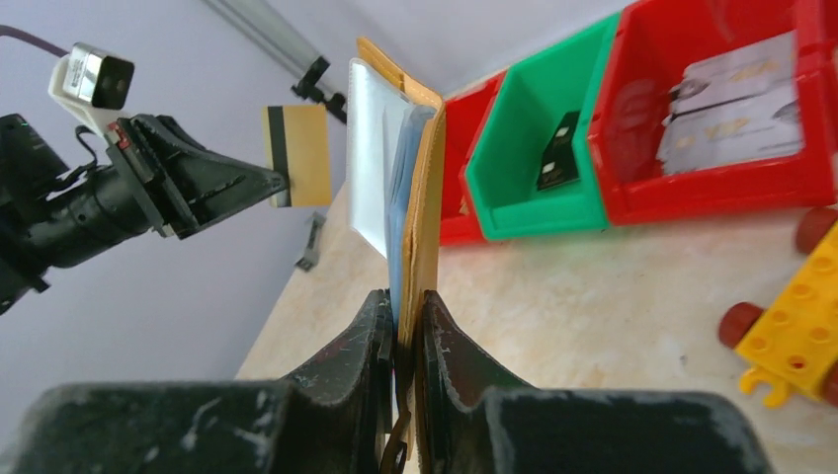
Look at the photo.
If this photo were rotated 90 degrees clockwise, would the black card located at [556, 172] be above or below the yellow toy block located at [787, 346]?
Above.
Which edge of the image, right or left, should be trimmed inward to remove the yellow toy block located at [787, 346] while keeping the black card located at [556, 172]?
Right.
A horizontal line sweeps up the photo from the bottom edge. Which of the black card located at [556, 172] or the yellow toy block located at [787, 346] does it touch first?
The yellow toy block.
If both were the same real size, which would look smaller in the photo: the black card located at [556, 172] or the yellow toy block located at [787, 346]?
The black card.
